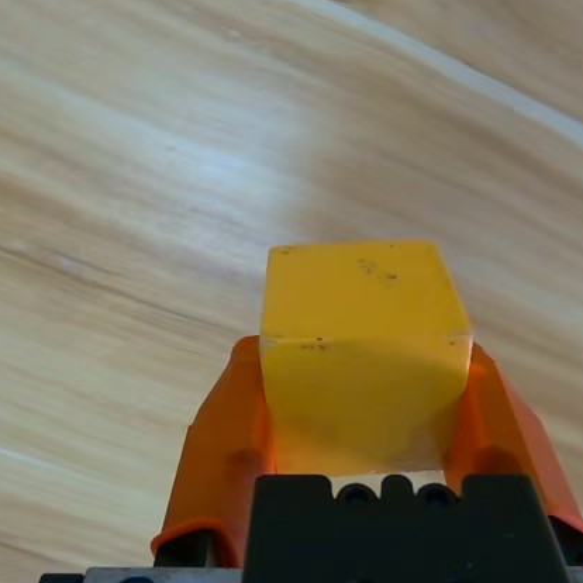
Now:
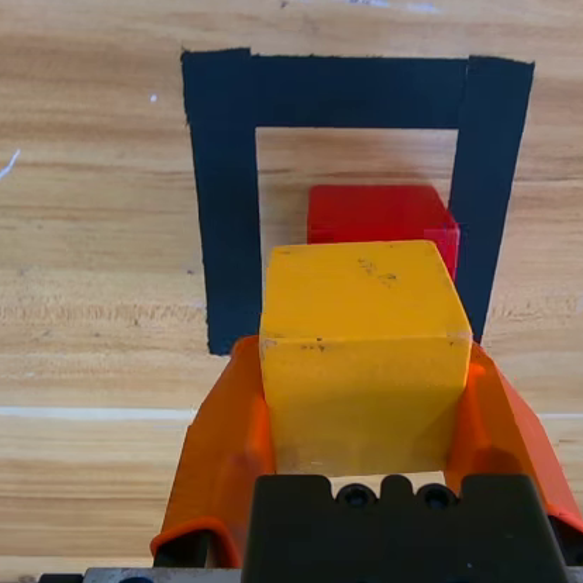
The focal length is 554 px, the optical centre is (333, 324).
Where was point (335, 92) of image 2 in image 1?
out of view
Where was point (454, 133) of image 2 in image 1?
out of view
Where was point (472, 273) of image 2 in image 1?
out of view
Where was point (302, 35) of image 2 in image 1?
out of view
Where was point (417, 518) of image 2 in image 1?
on the gripper
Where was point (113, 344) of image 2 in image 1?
out of view
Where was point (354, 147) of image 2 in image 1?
out of view
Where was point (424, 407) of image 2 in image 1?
moved
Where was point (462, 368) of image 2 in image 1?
moved
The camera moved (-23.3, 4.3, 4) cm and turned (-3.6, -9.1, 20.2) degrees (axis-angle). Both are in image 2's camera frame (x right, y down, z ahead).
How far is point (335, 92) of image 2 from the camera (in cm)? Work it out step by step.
Same point in image 1: out of view, so can't triangulate
Depth by eye: about 16.3 cm
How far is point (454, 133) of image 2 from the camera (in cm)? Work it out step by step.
Same point in image 1: out of view, so can't triangulate
Depth by eye: about 16.9 cm
